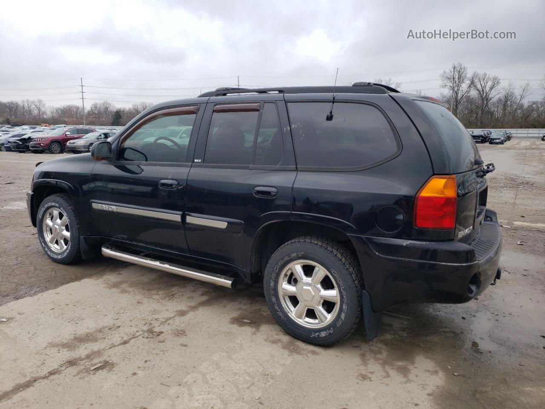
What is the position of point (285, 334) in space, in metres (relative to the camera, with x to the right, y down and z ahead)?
(0.10, 1.04, 3.32)

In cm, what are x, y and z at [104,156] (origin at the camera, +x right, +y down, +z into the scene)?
(-169, -48, 414)

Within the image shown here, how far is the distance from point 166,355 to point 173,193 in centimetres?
138

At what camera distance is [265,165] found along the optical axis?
129 inches

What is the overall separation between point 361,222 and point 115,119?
80830mm

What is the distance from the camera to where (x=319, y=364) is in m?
2.92

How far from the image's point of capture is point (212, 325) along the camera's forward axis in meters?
3.45

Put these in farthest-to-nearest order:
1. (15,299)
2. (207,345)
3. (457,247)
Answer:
(15,299) → (207,345) → (457,247)

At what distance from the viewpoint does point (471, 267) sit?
2.65 metres

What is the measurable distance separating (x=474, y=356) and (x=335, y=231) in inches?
53.7

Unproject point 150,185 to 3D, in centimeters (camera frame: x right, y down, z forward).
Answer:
(-113, -17, 384)

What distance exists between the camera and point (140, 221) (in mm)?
3961

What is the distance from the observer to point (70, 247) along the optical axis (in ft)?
15.0

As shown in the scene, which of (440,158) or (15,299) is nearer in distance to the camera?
(440,158)

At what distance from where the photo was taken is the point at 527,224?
22.7 feet

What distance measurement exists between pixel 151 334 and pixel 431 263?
7.15 feet

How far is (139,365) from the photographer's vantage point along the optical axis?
2859 mm

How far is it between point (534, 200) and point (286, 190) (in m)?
8.44

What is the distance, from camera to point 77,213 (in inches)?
177

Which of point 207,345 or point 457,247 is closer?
point 457,247

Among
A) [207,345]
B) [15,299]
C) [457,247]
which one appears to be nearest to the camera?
[457,247]

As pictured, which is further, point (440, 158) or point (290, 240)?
point (290, 240)

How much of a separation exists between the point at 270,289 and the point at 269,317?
18.1 inches
